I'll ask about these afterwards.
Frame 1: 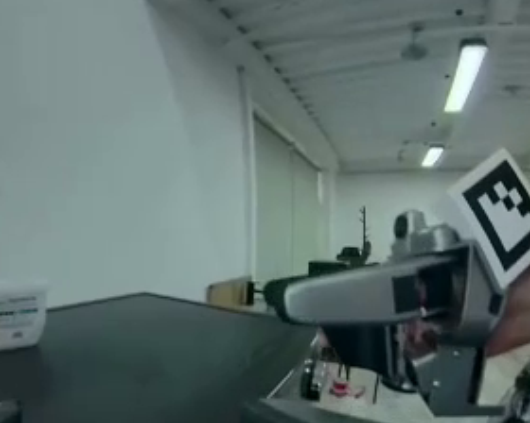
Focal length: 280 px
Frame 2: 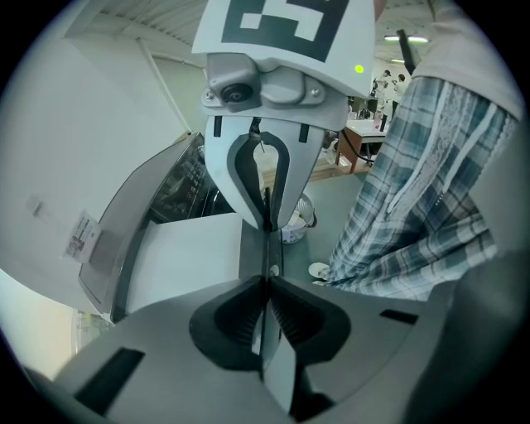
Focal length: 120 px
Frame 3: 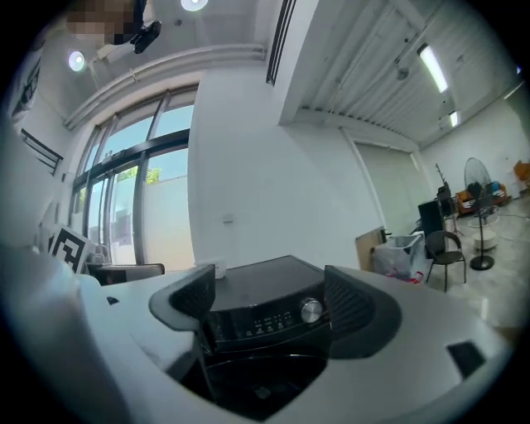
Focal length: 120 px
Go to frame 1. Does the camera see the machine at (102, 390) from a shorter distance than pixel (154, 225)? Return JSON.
{"estimate": true}
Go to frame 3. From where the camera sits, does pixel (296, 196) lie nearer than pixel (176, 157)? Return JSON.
{"estimate": true}
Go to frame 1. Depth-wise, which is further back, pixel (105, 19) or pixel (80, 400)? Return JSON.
{"estimate": "pixel (105, 19)"}
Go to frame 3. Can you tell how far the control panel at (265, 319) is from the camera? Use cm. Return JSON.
{"estimate_cm": 25.6}
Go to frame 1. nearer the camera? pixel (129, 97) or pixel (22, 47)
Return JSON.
{"estimate": "pixel (22, 47)"}
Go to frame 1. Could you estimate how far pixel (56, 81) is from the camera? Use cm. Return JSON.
{"estimate_cm": 86.2}
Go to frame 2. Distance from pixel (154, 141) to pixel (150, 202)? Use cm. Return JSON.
{"estimate_cm": 148.3}
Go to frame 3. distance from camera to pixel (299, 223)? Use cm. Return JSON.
{"estimate_cm": 126.7}
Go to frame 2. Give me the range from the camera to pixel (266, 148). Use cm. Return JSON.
{"estimate_cm": 256.8}
